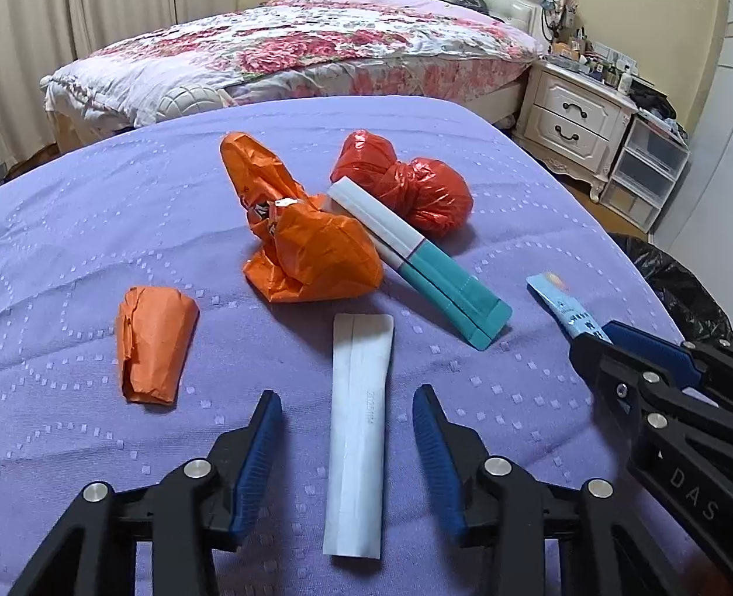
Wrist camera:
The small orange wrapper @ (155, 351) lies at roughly 11.9 centimetres from the camera.
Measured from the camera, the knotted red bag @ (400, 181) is 16.9 centimetres away.
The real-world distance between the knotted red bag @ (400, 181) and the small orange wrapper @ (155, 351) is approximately 13.4 centimetres.
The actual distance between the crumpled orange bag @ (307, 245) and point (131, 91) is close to 54.4 centimetres.
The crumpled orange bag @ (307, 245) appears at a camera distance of 12.0 centimetres.
